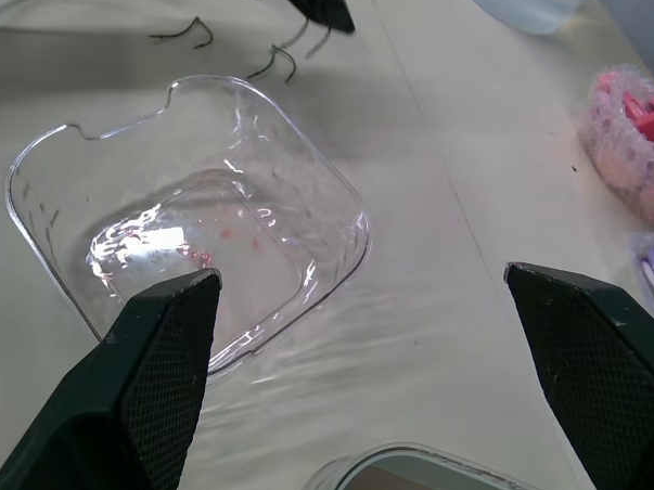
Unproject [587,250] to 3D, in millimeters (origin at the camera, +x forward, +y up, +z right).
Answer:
(377, -5, 233)

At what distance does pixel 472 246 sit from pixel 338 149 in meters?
0.133

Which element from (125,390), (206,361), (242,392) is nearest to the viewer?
(125,390)

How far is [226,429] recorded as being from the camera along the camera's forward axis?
0.230 metres

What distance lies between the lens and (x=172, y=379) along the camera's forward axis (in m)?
0.070

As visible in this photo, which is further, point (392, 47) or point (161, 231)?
point (392, 47)

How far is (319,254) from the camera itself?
0.970 ft

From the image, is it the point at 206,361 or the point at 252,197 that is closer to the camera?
the point at 206,361

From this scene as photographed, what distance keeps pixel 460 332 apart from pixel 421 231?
82 mm

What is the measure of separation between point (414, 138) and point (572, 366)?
324mm

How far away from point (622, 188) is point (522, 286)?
1.287 feet

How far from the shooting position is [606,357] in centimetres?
6.7

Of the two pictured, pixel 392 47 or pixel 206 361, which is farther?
pixel 392 47

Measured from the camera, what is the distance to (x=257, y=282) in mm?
274

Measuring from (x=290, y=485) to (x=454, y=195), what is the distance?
25.3 centimetres

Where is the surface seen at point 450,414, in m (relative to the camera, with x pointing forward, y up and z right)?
(0.270, -0.108, 0.079)

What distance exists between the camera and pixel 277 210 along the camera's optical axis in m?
0.300

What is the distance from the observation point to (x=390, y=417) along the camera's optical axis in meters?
0.259

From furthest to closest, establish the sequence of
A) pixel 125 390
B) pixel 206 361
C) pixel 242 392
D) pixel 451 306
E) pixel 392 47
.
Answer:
pixel 392 47 → pixel 451 306 → pixel 242 392 → pixel 206 361 → pixel 125 390

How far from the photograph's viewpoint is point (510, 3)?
49.9cm

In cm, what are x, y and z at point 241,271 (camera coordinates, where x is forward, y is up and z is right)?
(27.3, -1.7, -5.5)

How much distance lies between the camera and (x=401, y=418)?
261mm

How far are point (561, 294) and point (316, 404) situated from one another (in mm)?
197
